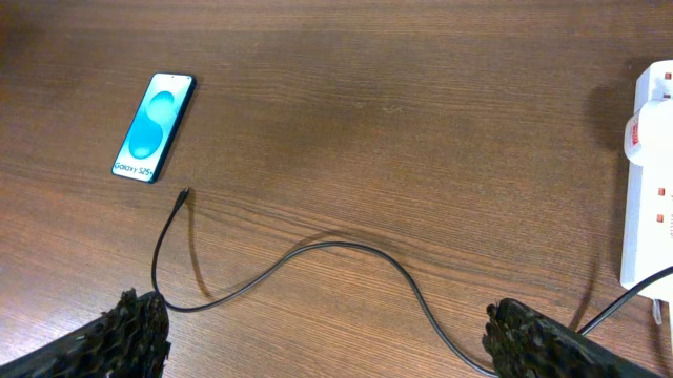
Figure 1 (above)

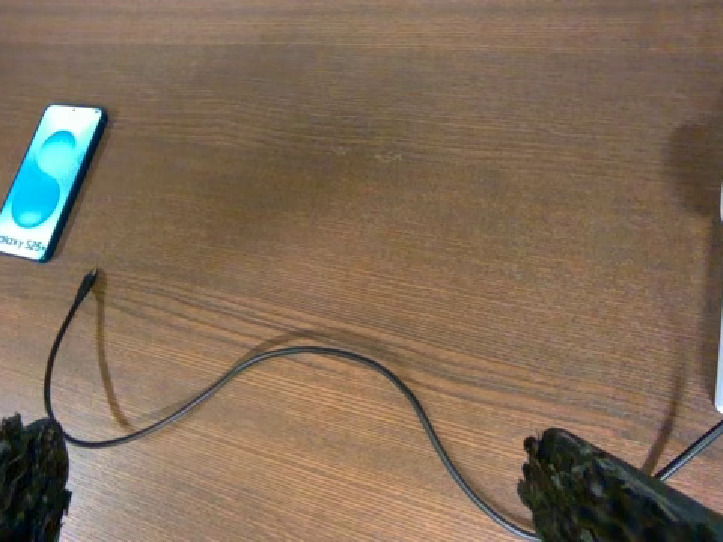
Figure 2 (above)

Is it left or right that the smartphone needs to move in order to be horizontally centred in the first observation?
right
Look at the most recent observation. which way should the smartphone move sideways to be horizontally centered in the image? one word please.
right
